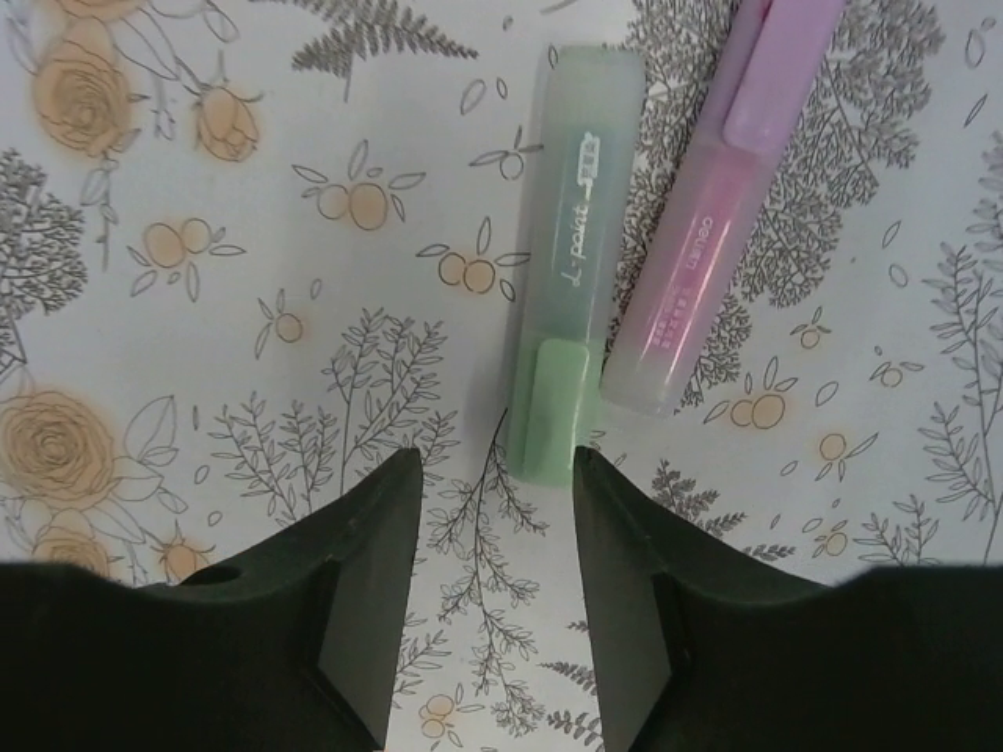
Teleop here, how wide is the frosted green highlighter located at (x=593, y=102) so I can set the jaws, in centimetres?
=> It's about 2.3 centimetres across.
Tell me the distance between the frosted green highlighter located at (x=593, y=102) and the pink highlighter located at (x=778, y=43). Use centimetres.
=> It comes to 4.5 centimetres.
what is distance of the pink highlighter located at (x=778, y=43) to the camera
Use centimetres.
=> It's 14.5 centimetres away.
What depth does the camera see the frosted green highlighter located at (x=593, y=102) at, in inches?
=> 6.4 inches, roughly.
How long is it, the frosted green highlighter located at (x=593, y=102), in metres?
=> Probably 0.119 metres.
